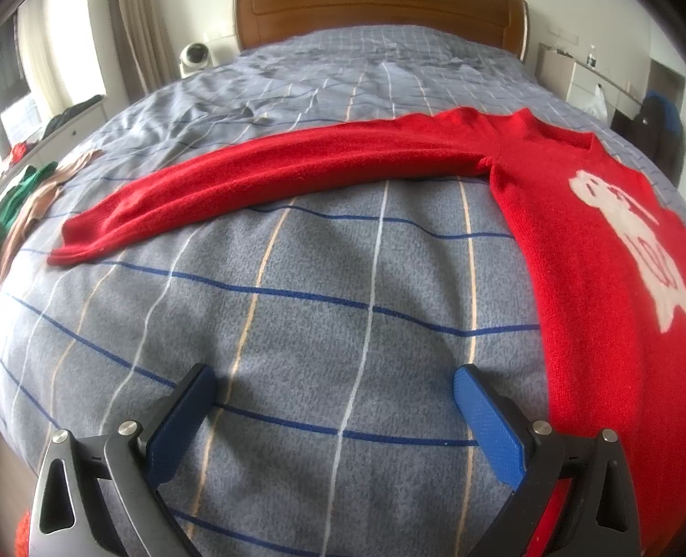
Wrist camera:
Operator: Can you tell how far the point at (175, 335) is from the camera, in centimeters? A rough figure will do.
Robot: 10 cm
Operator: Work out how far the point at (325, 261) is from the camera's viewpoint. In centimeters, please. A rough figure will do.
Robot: 12 cm
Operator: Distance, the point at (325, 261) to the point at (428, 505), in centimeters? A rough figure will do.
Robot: 10 cm
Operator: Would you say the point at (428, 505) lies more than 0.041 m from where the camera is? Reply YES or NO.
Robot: YES
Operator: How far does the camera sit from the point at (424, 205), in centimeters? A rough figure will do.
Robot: 15 cm
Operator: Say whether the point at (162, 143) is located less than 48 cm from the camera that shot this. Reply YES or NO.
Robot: YES
